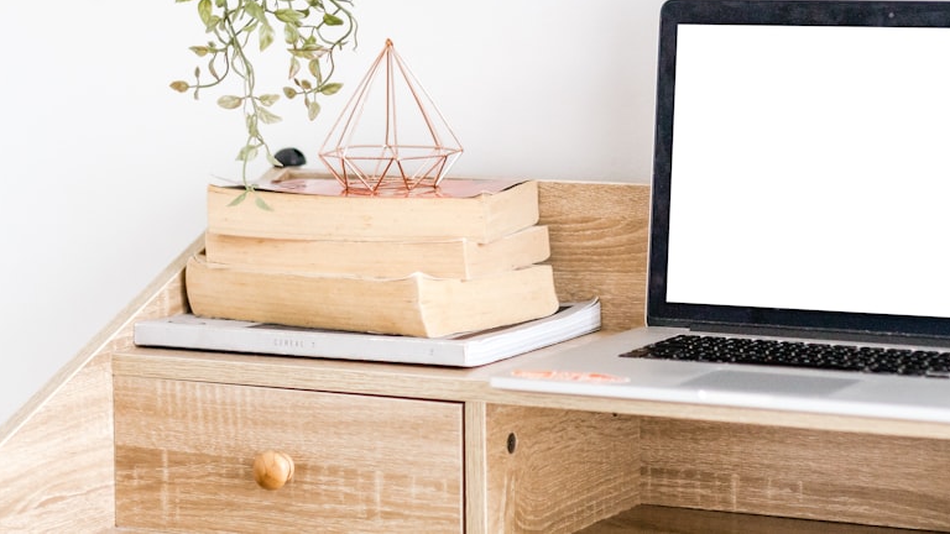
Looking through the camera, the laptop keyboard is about 1.34 m away.
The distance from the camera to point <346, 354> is 1.39 m.
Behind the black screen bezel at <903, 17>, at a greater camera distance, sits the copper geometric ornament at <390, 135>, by 0.23 m.
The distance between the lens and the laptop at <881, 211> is 1.40 m.
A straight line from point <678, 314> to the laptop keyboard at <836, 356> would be 0.14 m long.
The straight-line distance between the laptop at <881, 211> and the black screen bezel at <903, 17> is 0.12 m.
